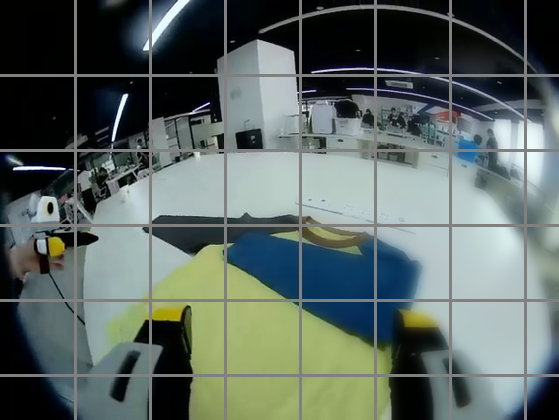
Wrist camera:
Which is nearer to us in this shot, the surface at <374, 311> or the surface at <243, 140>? the surface at <374, 311>
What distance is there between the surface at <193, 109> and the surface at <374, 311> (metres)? 6.90 m
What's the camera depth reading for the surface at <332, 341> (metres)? 0.17 m
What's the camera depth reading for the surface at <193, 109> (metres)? 4.75 m
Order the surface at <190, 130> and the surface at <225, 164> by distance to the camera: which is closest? the surface at <225, 164>
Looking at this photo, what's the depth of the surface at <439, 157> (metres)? 1.43 m
